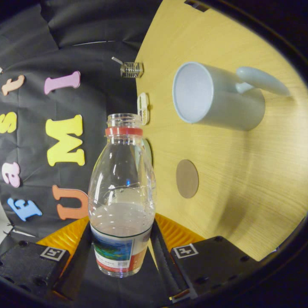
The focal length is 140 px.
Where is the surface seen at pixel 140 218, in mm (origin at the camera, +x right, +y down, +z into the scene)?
(-8, 56, 96)

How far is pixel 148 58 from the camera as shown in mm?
517

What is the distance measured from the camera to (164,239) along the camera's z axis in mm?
88

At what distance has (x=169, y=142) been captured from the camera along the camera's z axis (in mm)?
457

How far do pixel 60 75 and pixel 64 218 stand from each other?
1.189m

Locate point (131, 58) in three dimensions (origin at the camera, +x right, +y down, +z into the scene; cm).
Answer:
(-9.7, -74.9, 73.4)

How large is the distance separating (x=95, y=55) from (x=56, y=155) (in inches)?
33.26

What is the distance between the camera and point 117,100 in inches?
29.63

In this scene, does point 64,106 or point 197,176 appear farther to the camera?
point 64,106

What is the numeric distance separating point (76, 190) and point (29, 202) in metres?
0.486

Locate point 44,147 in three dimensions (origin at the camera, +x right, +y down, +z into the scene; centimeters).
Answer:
(-68.2, -5.5, 69.5)

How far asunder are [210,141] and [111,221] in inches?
10.12

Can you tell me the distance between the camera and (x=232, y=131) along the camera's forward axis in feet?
0.717

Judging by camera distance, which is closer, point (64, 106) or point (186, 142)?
point (186, 142)

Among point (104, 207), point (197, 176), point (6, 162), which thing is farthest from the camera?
point (6, 162)

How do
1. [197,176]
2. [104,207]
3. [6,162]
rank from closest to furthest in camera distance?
[104,207] → [197,176] → [6,162]

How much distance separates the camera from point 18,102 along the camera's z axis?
0.598m

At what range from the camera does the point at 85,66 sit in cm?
67.9

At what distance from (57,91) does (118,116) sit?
916mm

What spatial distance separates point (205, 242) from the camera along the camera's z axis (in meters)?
0.073

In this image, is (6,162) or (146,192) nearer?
(146,192)

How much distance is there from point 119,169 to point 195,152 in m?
0.265

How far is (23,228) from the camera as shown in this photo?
26.66 inches
